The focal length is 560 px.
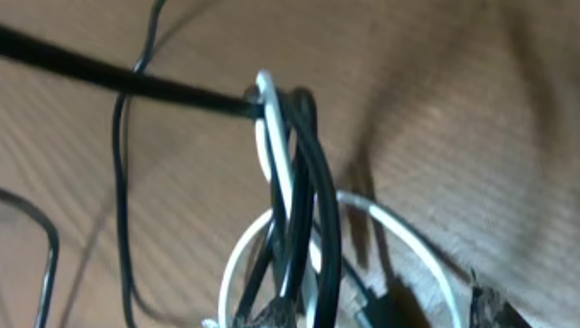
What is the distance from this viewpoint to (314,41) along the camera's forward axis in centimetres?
19.9

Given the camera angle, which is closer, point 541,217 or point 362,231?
point 541,217

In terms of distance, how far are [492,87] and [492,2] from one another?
0.086 ft

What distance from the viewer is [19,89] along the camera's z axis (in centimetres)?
31.9

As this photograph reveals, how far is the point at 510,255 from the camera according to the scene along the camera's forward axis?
0.491 ft

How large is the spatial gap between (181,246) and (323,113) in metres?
0.083

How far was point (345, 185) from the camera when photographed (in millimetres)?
185

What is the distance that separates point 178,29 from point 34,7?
0.118m

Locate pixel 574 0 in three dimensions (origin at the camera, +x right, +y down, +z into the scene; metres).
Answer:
(0.079, -0.046, 0.144)

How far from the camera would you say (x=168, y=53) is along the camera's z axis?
0.247 meters

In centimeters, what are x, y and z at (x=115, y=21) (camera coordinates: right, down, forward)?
(-8.1, -6.7, 27.2)

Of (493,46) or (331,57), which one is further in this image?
(331,57)

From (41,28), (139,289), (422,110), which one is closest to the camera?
(422,110)

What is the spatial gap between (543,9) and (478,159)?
1.85 inches

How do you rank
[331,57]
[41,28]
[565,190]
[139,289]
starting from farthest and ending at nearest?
[41,28], [139,289], [331,57], [565,190]

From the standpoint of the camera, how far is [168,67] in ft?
0.806

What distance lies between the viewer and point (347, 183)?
18.5 centimetres

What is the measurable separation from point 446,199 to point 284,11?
3.75 inches

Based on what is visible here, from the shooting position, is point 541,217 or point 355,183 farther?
point 355,183

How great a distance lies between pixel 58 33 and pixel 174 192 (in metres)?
0.124

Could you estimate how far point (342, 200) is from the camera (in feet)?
0.606

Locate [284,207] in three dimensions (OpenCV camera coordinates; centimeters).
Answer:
(-0.1, 1.0, 13.3)

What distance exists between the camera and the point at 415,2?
175mm
